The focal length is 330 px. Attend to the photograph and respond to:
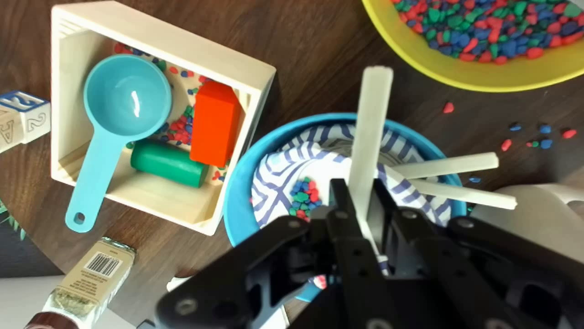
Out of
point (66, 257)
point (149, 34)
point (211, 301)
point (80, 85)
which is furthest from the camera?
point (66, 257)

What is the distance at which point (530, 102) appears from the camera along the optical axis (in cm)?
25.6

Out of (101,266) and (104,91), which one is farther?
(101,266)

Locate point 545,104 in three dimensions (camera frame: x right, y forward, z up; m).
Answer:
(0.191, 0.255, 0.046)

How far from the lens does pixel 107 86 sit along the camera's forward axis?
0.833 ft

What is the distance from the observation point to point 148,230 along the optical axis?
14.27 inches

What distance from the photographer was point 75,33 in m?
0.21

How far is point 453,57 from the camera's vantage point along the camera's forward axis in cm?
20.2

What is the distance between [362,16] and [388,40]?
0.07m

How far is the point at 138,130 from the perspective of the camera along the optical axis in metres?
0.25

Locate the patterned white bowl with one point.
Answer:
(330,164)

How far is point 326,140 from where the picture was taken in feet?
0.82

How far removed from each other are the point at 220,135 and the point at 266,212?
7.8 centimetres

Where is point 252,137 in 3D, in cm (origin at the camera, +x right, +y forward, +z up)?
(-3.6, 29.1, 2.4)

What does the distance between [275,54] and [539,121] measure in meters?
0.21

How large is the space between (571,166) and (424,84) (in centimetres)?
14.5

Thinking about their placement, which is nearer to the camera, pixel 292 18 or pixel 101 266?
pixel 292 18

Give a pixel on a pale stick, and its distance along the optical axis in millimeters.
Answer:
(370,119), 146 millimeters

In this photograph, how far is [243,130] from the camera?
22.3 centimetres
